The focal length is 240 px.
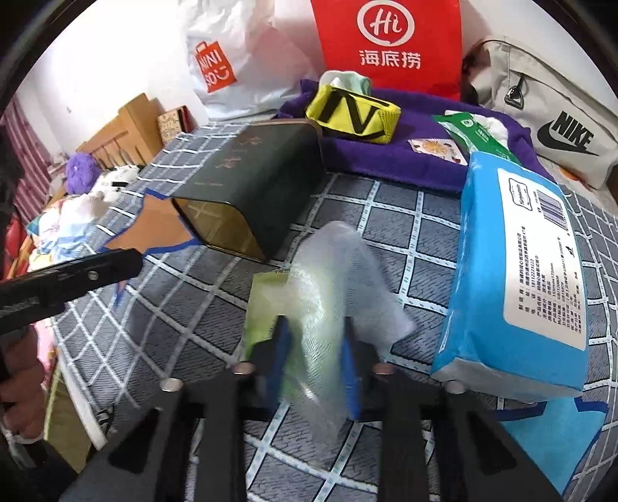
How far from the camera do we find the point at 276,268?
173 millimetres

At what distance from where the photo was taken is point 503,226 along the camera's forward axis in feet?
0.310

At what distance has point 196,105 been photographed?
0.577 m

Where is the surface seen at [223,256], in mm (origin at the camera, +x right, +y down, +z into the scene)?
(-75, -6, 188)

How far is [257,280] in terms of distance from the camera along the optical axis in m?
0.146

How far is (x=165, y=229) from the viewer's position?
0.226m

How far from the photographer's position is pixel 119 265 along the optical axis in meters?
0.109

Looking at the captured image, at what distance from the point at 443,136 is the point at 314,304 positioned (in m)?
0.283

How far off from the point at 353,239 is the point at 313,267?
36mm

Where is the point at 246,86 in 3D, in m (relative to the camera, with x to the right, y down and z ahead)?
(-0.113, -0.295, 0.304)

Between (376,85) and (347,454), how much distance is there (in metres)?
0.443

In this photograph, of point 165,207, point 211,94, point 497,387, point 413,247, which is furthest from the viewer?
point 211,94

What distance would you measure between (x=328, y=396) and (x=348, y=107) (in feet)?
0.947

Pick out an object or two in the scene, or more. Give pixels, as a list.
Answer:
- mesh bag [331, 278]

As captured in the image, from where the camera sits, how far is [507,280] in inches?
3.13

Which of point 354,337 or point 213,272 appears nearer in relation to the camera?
point 354,337

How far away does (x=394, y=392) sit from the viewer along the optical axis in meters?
0.064

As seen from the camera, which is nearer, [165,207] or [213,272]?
[213,272]
